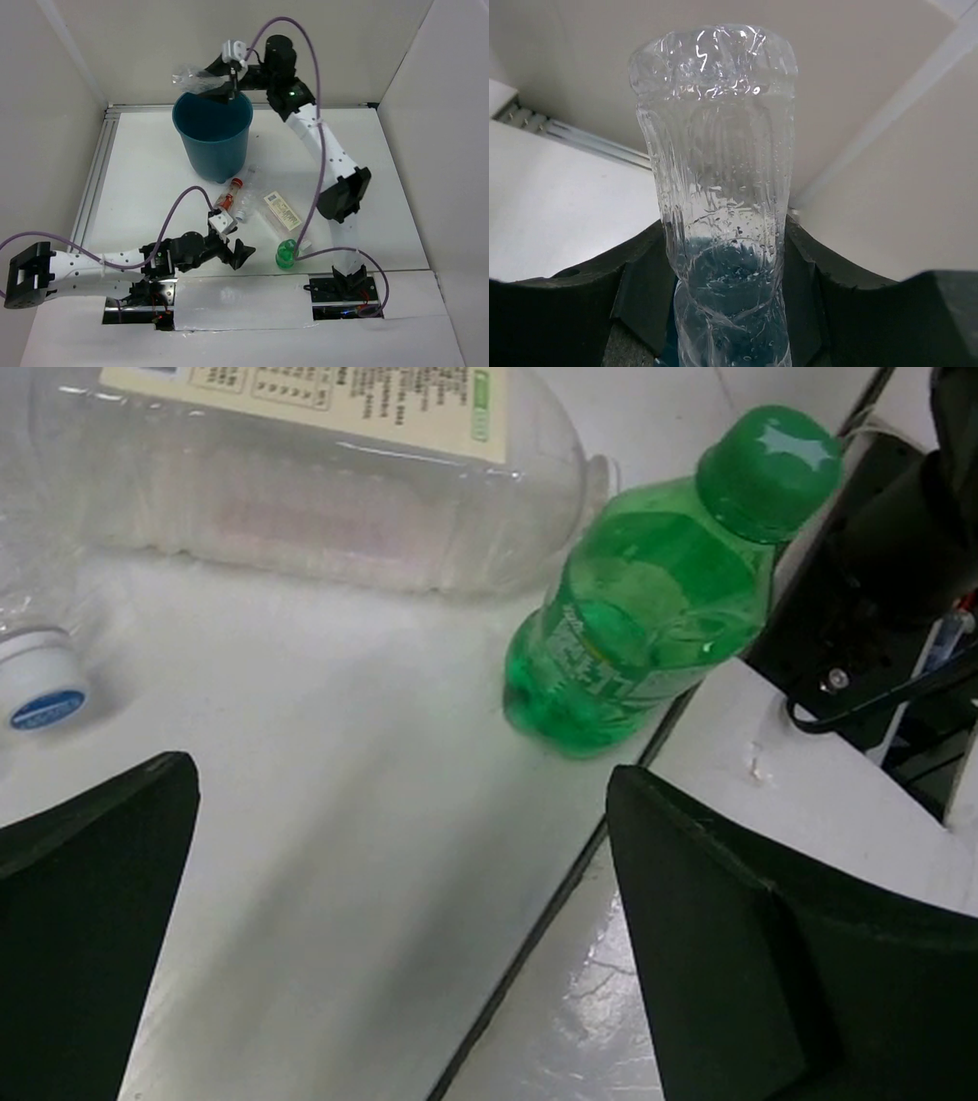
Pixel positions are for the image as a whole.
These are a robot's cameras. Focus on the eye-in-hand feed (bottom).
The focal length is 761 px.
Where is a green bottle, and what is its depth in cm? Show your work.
Pixel: (660, 595)
Edge pixels: (595, 521), (754, 640)
Span in the image = √((754 − 595)² + (640 − 521)²) = 199 px
Physical span ≈ 6.1 cm
Distance from the camera = focal length × physical span ÷ span in the image = 761 × 6.1 ÷ 199 = 23.3 cm
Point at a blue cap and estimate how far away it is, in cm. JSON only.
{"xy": [47, 706], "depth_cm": 24.7}
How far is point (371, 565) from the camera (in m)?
0.31
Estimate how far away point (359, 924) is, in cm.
26.9
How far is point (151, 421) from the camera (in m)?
0.25
